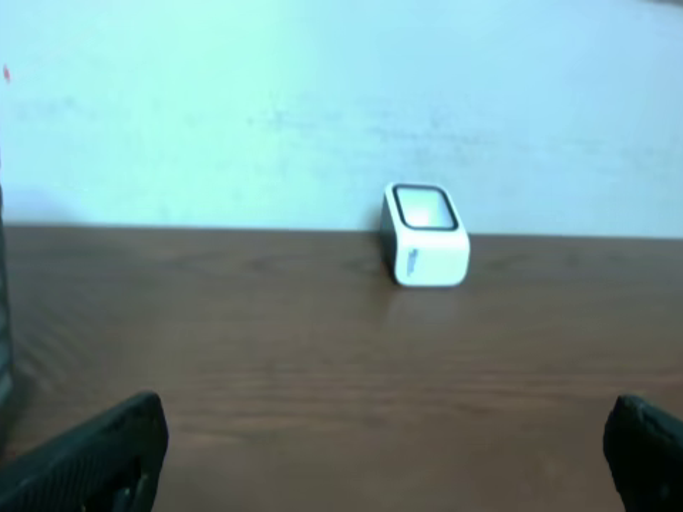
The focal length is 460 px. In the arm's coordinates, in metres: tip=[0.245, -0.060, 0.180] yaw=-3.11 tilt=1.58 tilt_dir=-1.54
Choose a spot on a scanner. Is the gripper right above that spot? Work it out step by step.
Scanner: at (426, 236)
Going straight down, the gripper lands: below the picture
Error right in the picture ≈ 0.069 m
Error up in the picture ≈ 0.402 m
Picture right, in the arm's axes = (cos(yaw), sin(yaw)) = (cos(-3.11), sin(-3.11)) = (-1.000, -0.032)
Picture up, in the arm's axes = (-sin(yaw), cos(yaw)) = (0.032, -1.000)
Move = error right * picture right + error up * picture up = 0.069 * (-1.000, -0.032) + 0.402 * (0.032, -1.000) = (-0.056, -0.404) m
Target = tip + move = (0.245, -0.060) + (-0.056, -0.404) = (0.189, -0.464) m
Length of the move = sqrt((-0.056)^2 + (-0.404)^2) = 0.408 m
Lined up (within 0.02 m)? 0.408 >= 0.02, so no
